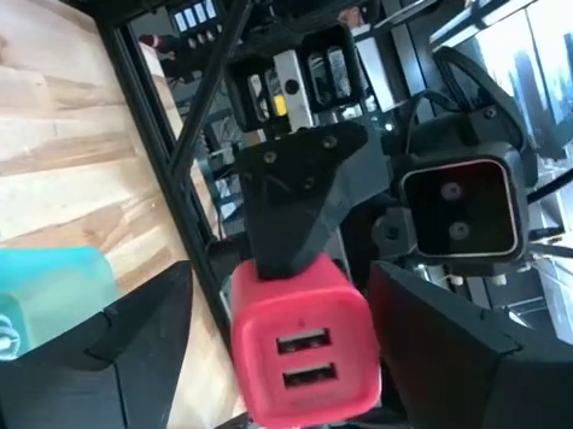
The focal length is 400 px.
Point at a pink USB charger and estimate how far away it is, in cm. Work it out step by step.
Pixel: (305, 347)
Opposite edges: (233, 347), (374, 335)
Apparent size = √((374 - 233)² + (347 - 335)²) = 142 px
Physical size ≈ 3.2 cm
Distance from the camera = focal length × physical size / apparent size = 400 × 3.2 / 142 = 9.0 cm
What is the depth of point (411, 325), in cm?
8.4
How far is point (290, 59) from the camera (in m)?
0.163
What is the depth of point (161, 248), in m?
0.472
